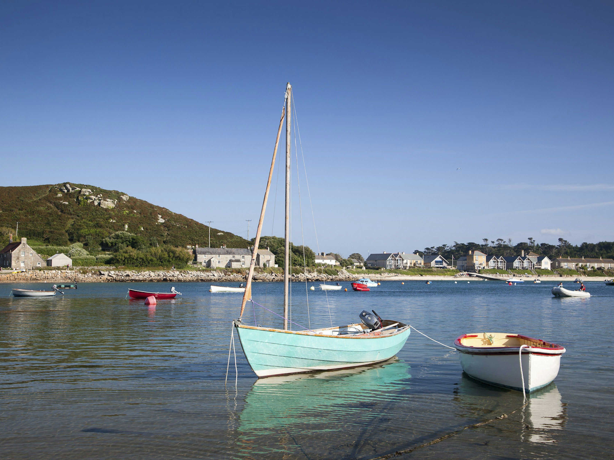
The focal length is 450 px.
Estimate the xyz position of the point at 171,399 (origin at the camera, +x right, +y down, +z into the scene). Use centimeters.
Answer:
(-406, 510, 1368)

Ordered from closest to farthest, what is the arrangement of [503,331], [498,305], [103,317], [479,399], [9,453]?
[9,453] < [479,399] < [503,331] < [103,317] < [498,305]

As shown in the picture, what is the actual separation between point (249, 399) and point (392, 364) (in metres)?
7.45

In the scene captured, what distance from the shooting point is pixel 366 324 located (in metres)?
19.8

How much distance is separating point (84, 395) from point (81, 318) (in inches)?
945

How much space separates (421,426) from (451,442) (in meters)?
1.22

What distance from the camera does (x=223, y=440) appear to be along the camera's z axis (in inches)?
407

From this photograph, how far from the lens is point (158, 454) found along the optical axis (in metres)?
9.46

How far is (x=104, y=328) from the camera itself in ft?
98.5

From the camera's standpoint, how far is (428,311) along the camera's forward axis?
145 feet

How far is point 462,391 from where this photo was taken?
14609 mm

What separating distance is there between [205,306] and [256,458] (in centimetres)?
4071

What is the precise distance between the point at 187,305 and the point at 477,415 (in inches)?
1649

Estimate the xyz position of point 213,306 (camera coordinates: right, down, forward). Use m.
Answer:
(-9.79, 8.12, 47.81)

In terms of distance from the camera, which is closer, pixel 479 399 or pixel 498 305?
pixel 479 399

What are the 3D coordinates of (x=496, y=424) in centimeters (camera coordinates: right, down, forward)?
(479, 495, 1134)

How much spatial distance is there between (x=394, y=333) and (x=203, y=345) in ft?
34.3

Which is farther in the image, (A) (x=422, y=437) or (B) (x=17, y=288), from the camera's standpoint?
(B) (x=17, y=288)

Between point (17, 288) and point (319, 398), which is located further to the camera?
point (17, 288)

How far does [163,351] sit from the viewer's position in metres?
21.9

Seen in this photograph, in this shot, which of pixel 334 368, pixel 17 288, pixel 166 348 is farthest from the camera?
pixel 17 288

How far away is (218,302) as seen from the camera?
177 ft

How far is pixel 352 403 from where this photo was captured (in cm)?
1332
